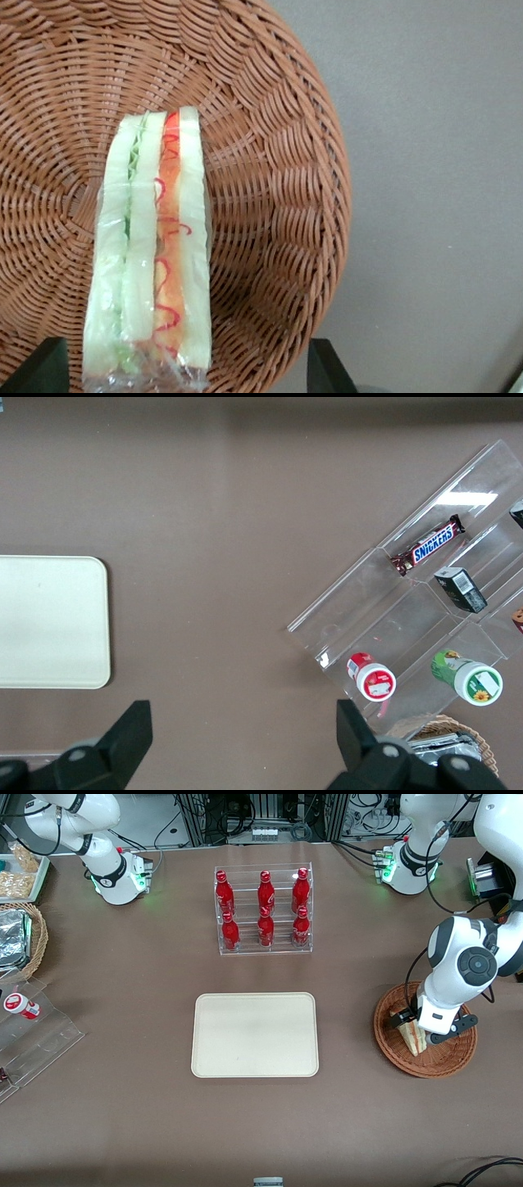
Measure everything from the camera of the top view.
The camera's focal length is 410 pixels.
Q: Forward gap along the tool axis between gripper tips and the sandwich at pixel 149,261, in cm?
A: 1.5 cm.
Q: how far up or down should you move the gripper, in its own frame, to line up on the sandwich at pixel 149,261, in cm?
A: 3.1 cm up.
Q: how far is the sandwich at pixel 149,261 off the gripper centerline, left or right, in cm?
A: 1.8 cm to the left.
